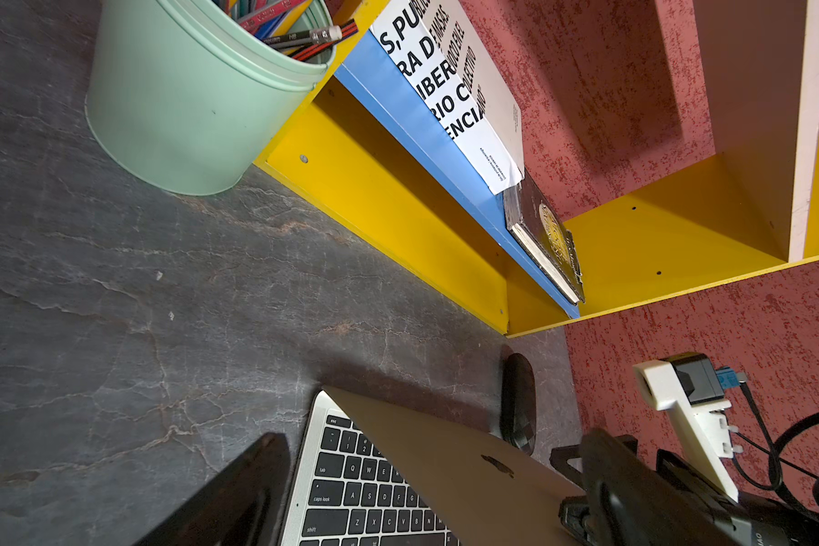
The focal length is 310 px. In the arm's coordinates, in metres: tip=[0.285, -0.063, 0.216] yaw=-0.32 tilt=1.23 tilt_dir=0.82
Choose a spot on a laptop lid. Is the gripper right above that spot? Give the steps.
Laptop lid: pixel (496, 495)
Spot straight below the gripper: (202, 460)
Error right in the image ≈ 0.154 m
Error up in the image ≈ -0.020 m
Image right, in the arm's axes = (cos(yaw), sin(yaw)) = (cos(-0.32), sin(-0.32)) = (0.949, -0.315)
Image up, in the arm's axes = (-sin(yaw), cos(yaw)) = (0.315, 0.949)
Move = error right × image right + error up × image up = 0.154 × (0.949, -0.315) + (-0.020) × (0.315, 0.949) = (0.140, -0.067) m
Goal = tip + move = (0.285, -0.063) + (0.140, -0.067) = (0.425, -0.130) m
Distance to move = √(0.140² + (-0.067)²) = 0.155 m
Lined up (within 0.02 m)? 0.155 ≥ 0.02, so no
